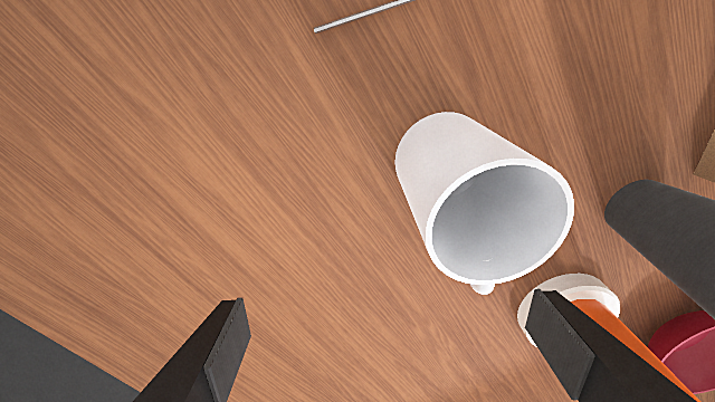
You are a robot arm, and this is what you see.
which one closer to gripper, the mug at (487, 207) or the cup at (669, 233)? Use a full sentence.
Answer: Between the mug at (487, 207) and the cup at (669, 233), the closer to the fingers is the mug.
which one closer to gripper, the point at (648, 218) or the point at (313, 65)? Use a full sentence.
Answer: Between the point at (648, 218) and the point at (313, 65), the closer to the fingers is the point at (313, 65).
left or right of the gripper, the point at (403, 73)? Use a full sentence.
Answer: Measured against the claw, the point at (403, 73) lies right.
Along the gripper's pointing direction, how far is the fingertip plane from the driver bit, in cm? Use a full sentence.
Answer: Counting only the direction the gripper points, the driver bit is ahead of the jaw tips by 13.8 cm.
